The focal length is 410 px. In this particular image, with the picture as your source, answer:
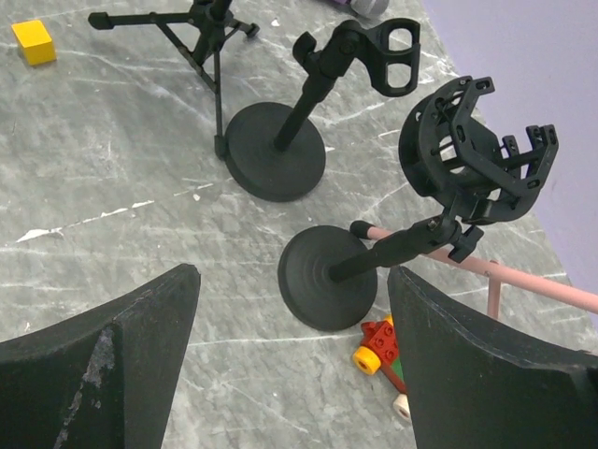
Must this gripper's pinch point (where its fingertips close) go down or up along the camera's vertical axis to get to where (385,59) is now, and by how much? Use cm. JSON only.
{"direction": "up", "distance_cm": 13.4}

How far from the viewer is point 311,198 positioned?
0.453m

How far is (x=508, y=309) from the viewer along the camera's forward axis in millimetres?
512

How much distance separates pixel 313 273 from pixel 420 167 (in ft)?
0.580

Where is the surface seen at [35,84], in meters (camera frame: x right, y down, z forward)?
(-0.246, -0.131, 0.380)

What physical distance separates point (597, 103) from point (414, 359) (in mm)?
531

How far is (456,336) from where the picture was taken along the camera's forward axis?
0.081 meters

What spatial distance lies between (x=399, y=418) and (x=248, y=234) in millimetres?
244

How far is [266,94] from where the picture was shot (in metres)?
0.472

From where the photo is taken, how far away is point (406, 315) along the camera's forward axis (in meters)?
0.120

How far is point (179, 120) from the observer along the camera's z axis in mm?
422

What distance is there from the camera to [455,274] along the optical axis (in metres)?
0.496

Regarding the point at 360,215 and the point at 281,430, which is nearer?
the point at 281,430

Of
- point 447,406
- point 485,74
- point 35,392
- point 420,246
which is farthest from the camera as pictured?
point 485,74

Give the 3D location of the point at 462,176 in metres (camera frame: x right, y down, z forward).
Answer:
(0.108, -0.032, 0.265)

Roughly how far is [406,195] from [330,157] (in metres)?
0.110

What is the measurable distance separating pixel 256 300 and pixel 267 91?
24.3cm

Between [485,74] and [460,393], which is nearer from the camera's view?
[460,393]

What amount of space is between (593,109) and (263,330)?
0.476 metres

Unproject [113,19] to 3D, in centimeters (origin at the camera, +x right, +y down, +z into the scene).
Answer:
(-17.9, -19.8, 39.0)

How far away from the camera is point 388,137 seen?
0.522 metres

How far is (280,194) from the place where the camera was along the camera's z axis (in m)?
0.427

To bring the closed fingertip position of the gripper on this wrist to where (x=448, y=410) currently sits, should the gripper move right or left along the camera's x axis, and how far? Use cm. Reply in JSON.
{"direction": "right", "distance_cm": 3.5}

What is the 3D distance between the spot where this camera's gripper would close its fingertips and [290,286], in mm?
255

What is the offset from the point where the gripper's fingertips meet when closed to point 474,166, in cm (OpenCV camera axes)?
(11.3, -5.4, 10.1)

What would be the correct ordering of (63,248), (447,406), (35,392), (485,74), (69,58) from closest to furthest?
(35,392)
(447,406)
(63,248)
(69,58)
(485,74)

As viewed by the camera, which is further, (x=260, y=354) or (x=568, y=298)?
(x=260, y=354)
